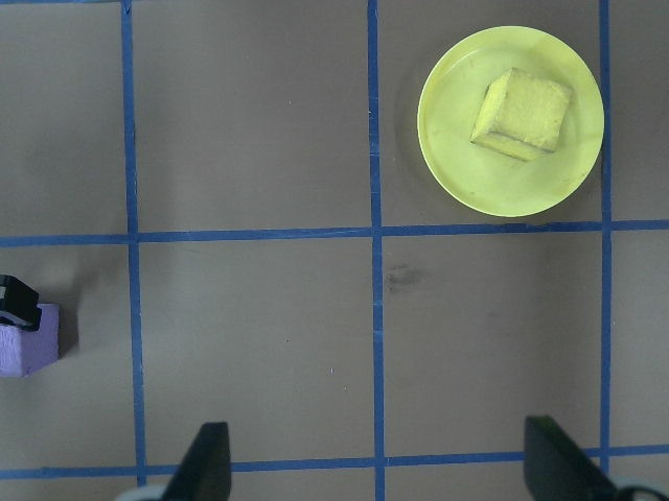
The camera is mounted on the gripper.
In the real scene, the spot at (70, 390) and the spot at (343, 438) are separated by 28.0 centimetres, point to point.
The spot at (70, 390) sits 48.6 centimetres from the camera.
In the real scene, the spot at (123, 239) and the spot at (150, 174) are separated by 6.9 centimetres, point to point.
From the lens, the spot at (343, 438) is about 49.8 centimetres away.
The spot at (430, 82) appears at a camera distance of 46.7 centimetres.
